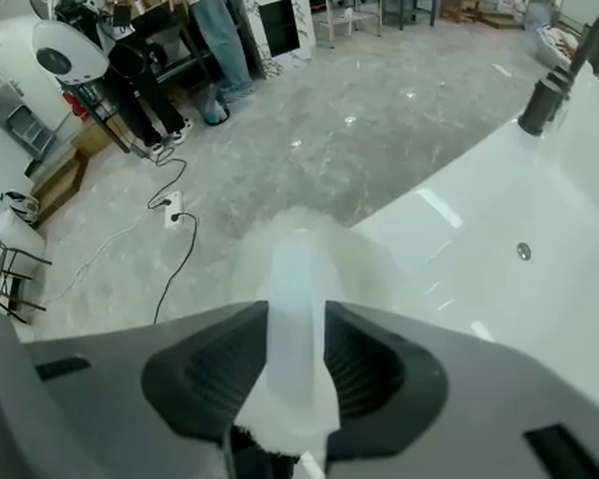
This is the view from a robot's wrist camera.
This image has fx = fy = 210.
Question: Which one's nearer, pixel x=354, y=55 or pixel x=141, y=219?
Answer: Pixel x=141, y=219.

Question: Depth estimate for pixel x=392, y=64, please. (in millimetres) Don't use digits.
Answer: One thousand two hundred seventy-two millimetres.

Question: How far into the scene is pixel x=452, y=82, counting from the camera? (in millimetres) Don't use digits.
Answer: One thousand eighty-two millimetres.

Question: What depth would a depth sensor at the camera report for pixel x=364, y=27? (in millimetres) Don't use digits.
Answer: One thousand seven hundred fifty-three millimetres.

